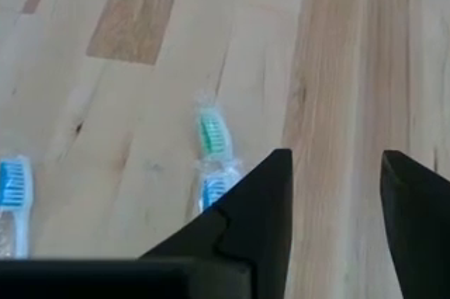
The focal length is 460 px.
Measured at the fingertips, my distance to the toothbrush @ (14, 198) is 8 inches.
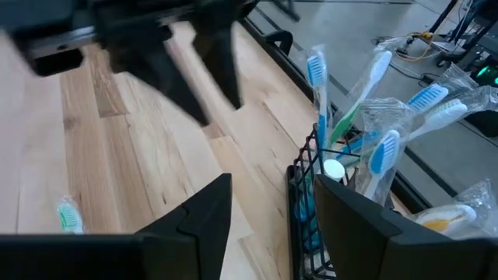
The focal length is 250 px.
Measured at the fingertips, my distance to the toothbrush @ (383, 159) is 4 inches.
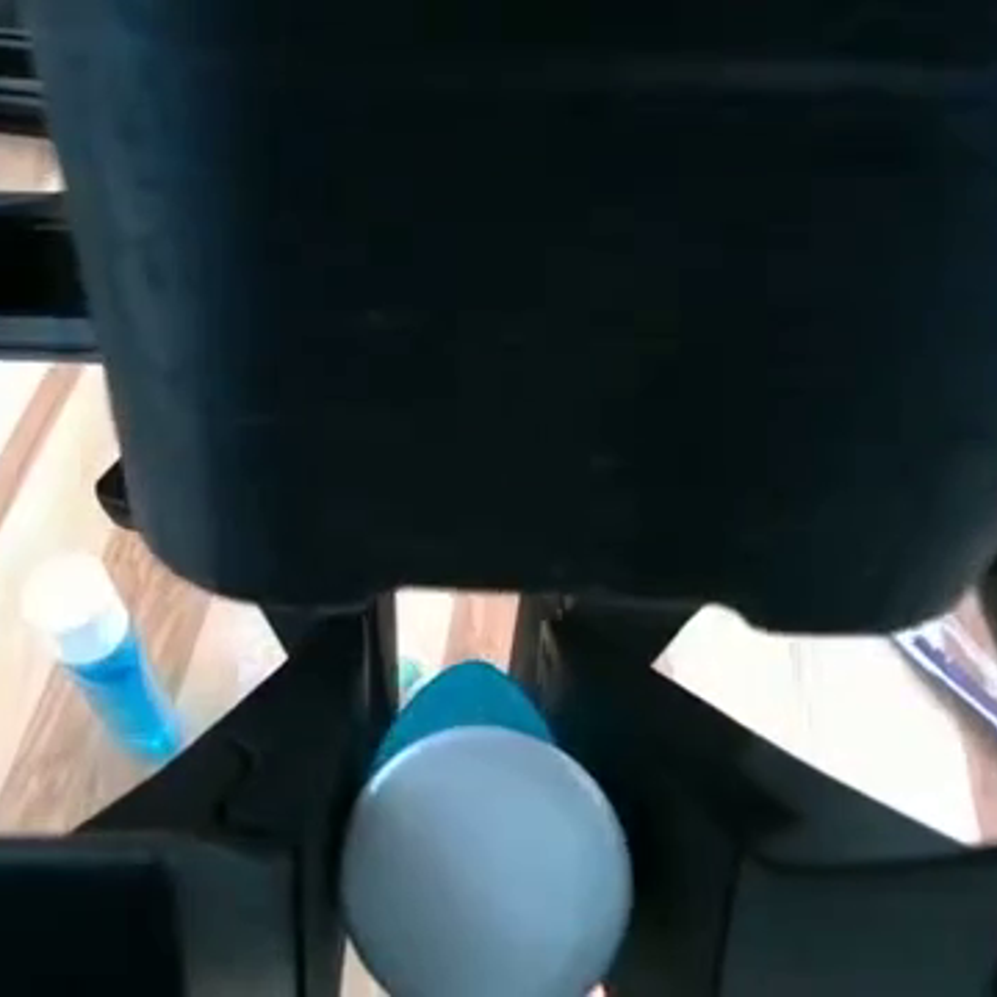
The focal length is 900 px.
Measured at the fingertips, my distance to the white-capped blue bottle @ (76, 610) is 6 inches.
